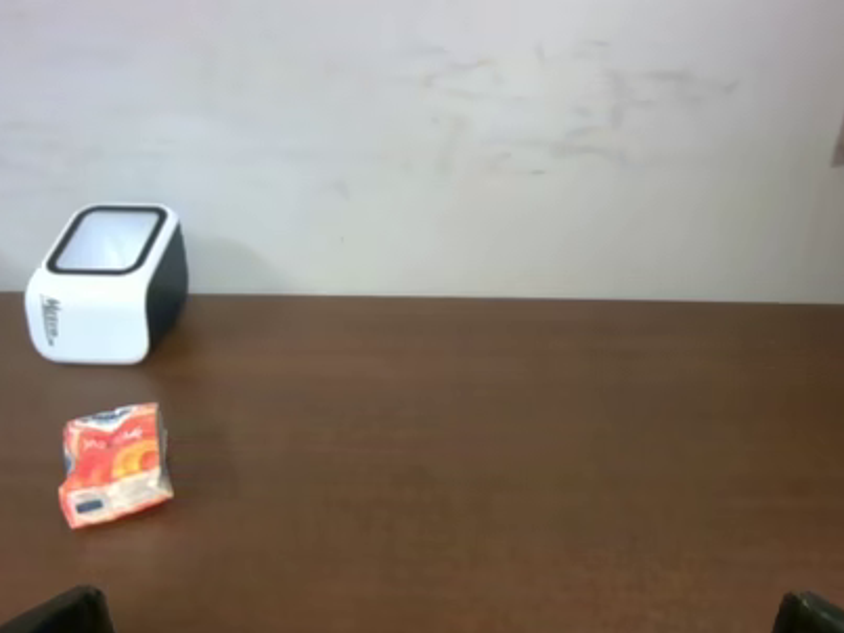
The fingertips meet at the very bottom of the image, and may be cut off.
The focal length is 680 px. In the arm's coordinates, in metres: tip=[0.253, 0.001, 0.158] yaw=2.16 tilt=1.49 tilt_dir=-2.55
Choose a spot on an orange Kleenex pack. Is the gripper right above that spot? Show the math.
Orange Kleenex pack: pixel (116, 485)
Spot straight below the gripper: below the image
Gap right in the image ≈ -0.168 m
Gap up in the image ≈ 0.212 m
Image right, in the arm's axes = (cos(yaw), sin(yaw)) = (cos(2.16), sin(2.16)) = (-0.556, 0.831)
Image up, in the arm's axes = (-sin(yaw), cos(yaw)) = (-0.831, -0.556)
Move = gap right × image right + gap up × image up = -0.168 × (-0.556, 0.831) + 0.212 × (-0.831, -0.556) = (-0.083, -0.257) m
Target = tip + move = (0.253, 0.001) + (-0.083, -0.257) = (0.170, -0.256) m
Length of the move = √((-0.083)² + (-0.257)²) = 0.270 m
Lined up (within 0.02 m)? 0.270 ≥ 0.02, so no
